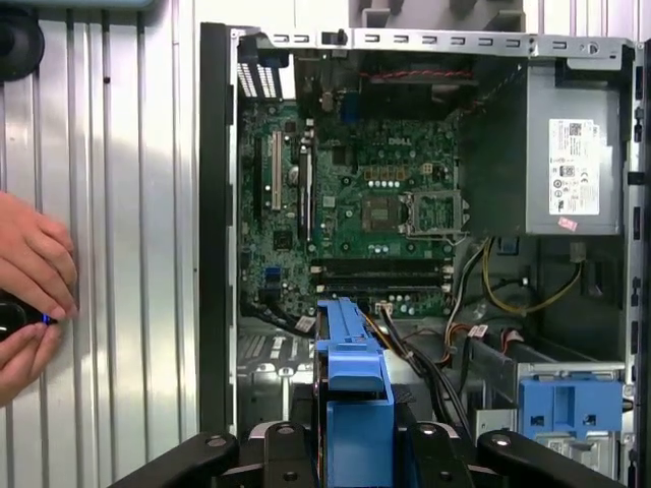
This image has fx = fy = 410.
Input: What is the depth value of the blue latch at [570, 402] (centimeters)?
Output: 31.8cm or so.
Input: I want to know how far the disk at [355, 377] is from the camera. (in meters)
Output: Somewhere near 0.126m.
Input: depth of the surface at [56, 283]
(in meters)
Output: Estimated at 0.438m.
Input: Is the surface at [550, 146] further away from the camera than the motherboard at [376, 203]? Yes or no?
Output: no
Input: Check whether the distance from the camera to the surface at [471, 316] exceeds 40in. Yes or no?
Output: no
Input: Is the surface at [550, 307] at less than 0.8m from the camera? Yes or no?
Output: yes
